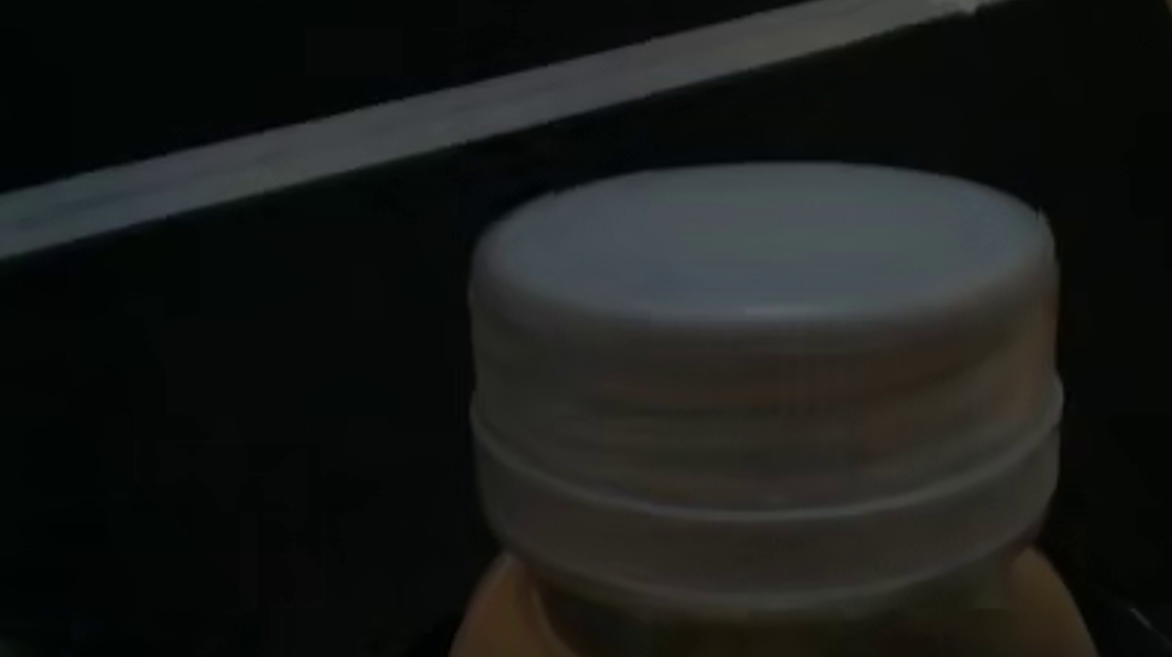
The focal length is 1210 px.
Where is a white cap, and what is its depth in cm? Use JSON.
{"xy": [767, 395], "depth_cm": 6.0}
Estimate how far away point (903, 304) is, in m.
0.06
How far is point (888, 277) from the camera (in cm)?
6.4
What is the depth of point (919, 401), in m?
0.06
